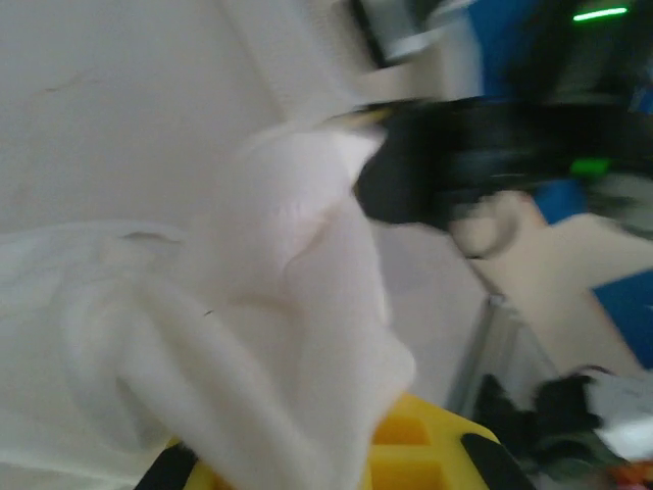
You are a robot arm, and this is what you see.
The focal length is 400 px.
Prompt: How far from the camera would you say the spot at pixel (561, 359) is (centimetres)? Answer in JSON.
Response: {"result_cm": 72.4}

Prompt: Estimate the distance that separates the spot at pixel (488, 272) and the spot at pixel (382, 449). Measure in centimetres. Answer in JSON.
Response: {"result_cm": 72.6}

Prompt: From where this photo was taken, how far away is the spot at pixel (397, 402) (centimetres)? Answer in JSON.
Response: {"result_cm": 7.7}

Prompt: How far from the camera would you say the spot at pixel (444, 396) is (centimetres)? Answer in JSON.
Response: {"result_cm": 48.0}

Prompt: Need depth of the spot at pixel (562, 31) from the camera. Measure in centimetres. Answer in JSON.
Response: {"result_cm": 20.0}

Prompt: Work out how far the spot at pixel (488, 272) is from the camera's viewpoint. Measure in centimetres. Answer in JSON.
Response: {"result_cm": 72.9}

